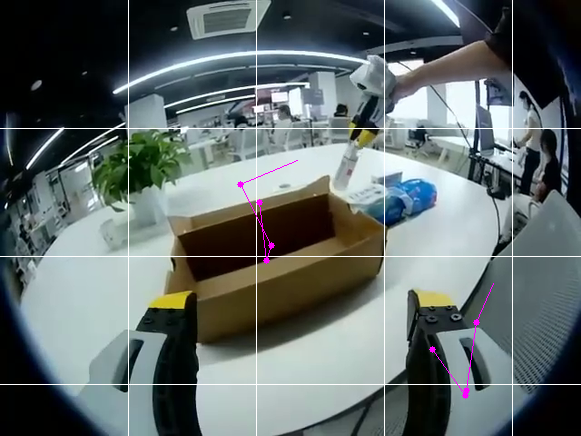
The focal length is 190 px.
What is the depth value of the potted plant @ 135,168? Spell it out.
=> Forty centimetres.
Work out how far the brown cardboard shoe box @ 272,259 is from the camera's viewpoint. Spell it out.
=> Thirty-four centimetres.
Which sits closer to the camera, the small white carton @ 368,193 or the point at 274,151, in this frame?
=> The small white carton @ 368,193.
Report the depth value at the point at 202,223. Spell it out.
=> Forty-two centimetres.
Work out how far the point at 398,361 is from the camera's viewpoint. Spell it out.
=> Fifteen centimetres.
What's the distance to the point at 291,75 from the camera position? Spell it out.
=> Five hundred forty-six centimetres.
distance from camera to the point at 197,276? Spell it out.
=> Thirty centimetres.
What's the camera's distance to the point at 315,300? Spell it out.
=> Twenty-three centimetres.
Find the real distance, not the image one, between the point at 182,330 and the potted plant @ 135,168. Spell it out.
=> Fifty-six centimetres.
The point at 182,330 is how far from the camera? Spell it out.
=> Six centimetres.
